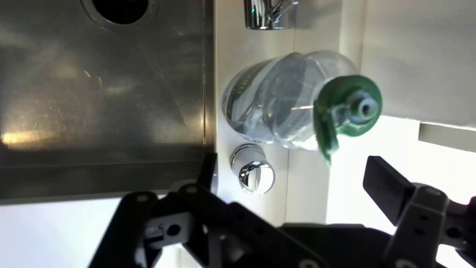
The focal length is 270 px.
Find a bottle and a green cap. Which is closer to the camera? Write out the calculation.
Bottle: pixel (299, 99), depth ≈ 14.7 cm
Green cap: pixel (347, 102), depth ≈ 12.0 cm
Depths: 12.0 < 14.7
Closer: green cap
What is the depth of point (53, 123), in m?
0.45
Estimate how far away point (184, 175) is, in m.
0.46
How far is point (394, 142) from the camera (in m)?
0.27
